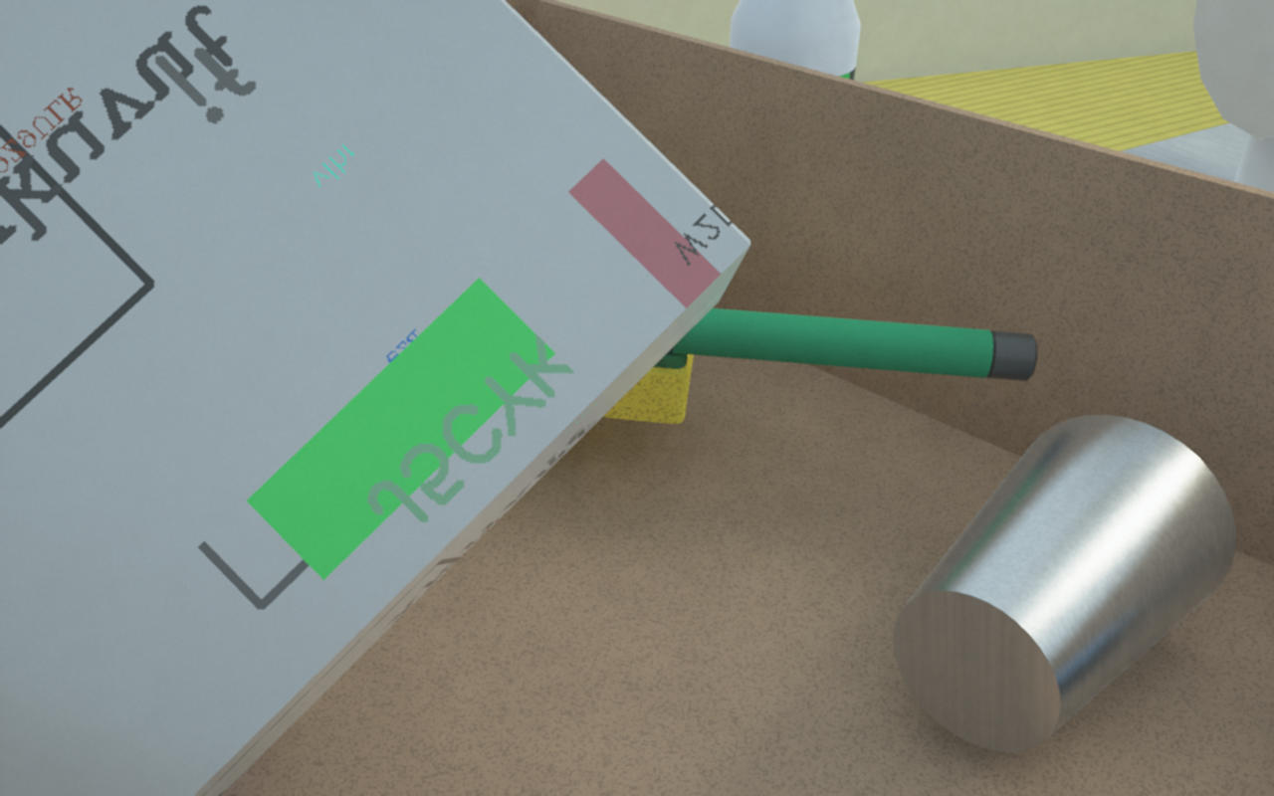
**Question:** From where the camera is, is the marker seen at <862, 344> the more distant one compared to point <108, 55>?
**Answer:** yes

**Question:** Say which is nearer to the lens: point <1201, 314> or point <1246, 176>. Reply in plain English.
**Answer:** Point <1201, 314> is closest.

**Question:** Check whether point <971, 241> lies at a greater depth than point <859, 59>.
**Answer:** no

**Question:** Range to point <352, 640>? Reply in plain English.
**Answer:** Roughly 225 mm.

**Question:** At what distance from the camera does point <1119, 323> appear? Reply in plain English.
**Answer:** It's roughly 394 mm from the lens.

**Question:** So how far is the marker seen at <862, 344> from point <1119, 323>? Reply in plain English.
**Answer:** Approximately 92 mm.

